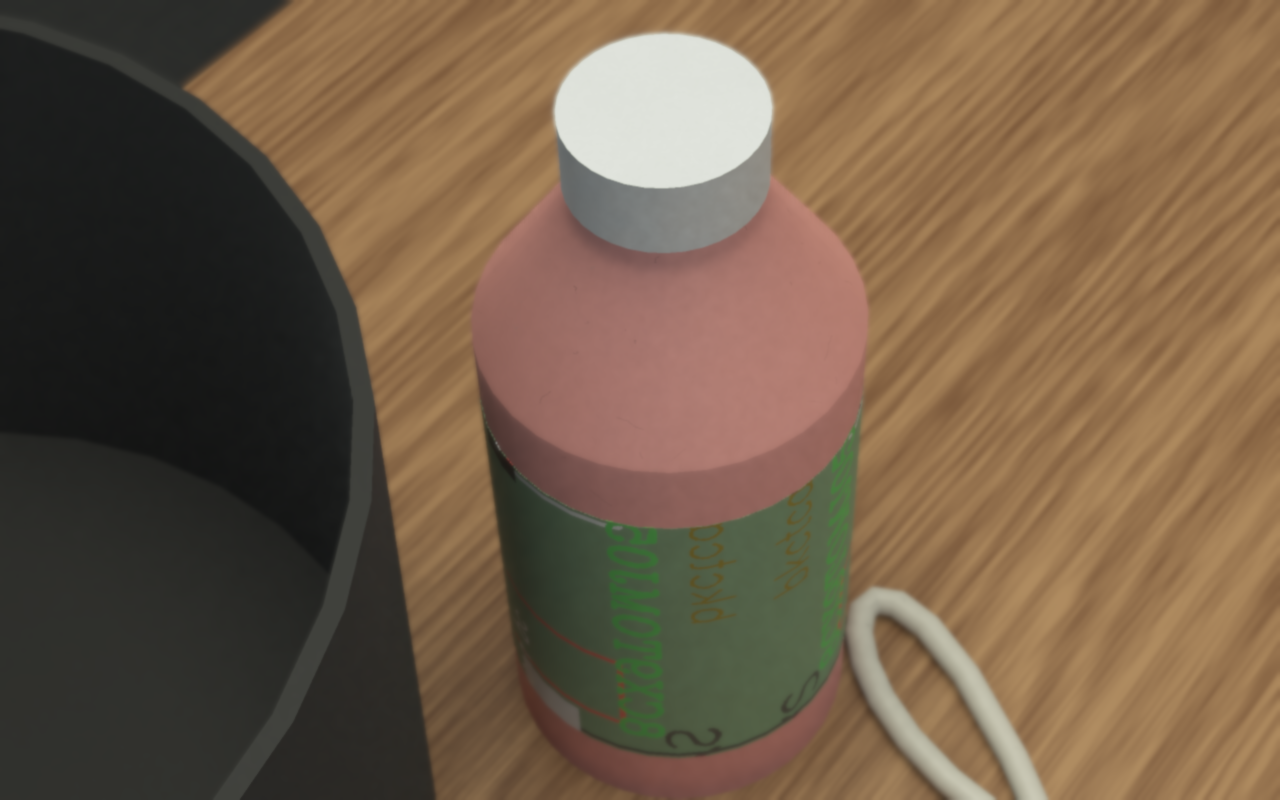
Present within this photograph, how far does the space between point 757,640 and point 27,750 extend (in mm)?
139

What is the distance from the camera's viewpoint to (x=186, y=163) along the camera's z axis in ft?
1.19

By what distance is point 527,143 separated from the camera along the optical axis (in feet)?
1.66

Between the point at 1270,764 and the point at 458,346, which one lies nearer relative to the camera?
the point at 1270,764

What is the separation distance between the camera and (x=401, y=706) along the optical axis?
13.51 inches

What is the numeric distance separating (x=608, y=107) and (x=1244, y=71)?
0.25 m

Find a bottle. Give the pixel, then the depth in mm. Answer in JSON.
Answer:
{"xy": [672, 429], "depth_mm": 323}

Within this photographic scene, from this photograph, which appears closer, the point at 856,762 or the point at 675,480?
the point at 675,480

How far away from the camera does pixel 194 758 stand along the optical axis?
40.7 cm

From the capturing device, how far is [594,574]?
0.35m

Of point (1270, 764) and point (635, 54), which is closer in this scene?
point (635, 54)

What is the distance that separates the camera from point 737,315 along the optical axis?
32.0 cm

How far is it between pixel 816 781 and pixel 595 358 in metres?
0.12

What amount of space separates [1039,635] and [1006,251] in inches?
3.79

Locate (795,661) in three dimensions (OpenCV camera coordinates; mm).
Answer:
(26, 44, 380)

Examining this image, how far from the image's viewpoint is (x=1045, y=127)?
0.50m

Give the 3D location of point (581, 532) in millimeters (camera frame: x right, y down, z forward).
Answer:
(-9, 20, 343)

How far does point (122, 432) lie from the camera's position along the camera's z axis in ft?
1.46
